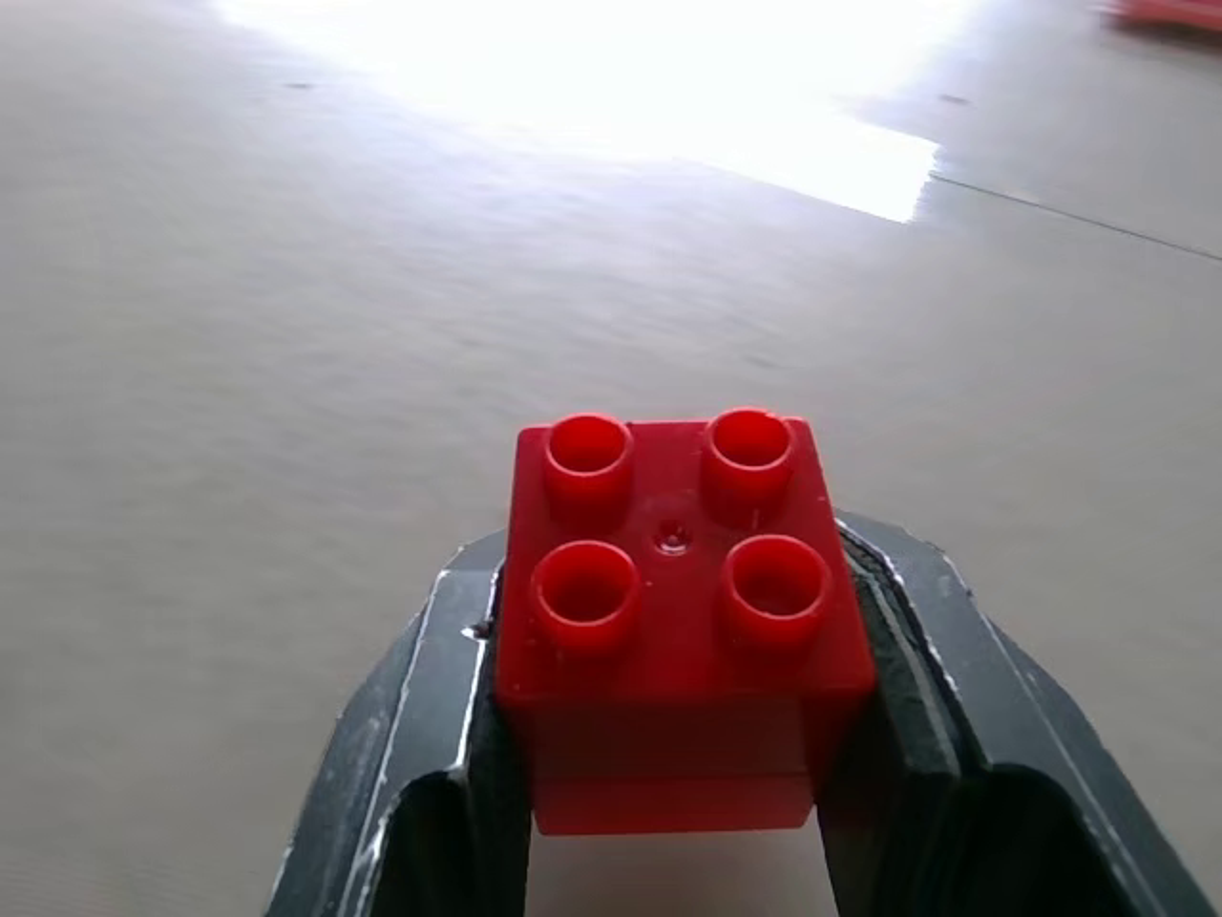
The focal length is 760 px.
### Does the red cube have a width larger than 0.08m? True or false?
false

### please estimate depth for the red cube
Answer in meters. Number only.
0.063

